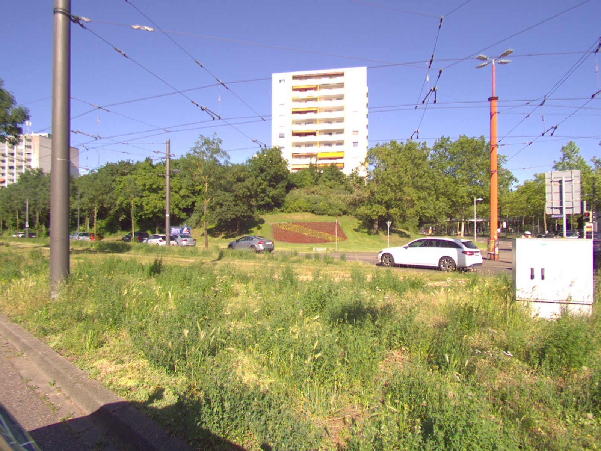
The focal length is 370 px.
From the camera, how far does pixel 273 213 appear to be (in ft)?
177

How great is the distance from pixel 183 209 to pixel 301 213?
20146mm

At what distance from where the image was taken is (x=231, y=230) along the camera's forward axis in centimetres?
4975

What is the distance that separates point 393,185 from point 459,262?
29210 mm

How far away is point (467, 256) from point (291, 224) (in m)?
35.5

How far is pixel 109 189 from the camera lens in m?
37.7

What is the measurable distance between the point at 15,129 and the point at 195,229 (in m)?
39.0

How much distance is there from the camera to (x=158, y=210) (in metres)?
51.0

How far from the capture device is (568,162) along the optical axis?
2099 inches

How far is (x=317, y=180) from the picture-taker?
210ft

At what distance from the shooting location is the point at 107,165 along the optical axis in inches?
2451

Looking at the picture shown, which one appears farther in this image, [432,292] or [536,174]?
[536,174]

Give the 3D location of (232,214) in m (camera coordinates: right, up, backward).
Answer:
(-7.81, 1.27, -43.03)

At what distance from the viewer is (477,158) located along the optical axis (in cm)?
7064

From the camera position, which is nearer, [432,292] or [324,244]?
[432,292]

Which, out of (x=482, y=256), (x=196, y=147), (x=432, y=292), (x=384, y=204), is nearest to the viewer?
(x=432, y=292)

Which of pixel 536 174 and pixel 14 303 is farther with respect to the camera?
pixel 536 174

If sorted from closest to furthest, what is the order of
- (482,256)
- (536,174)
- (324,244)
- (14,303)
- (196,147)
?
(14,303) < (482,256) < (196,147) < (324,244) < (536,174)

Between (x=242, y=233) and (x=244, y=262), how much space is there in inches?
1183

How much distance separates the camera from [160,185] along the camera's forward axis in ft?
172

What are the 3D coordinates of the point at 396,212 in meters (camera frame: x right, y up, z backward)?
(11.54, 1.52, -45.31)

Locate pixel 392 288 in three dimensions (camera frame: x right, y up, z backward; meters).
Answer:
(2.18, -1.46, -8.93)

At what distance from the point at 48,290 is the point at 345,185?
54122 millimetres
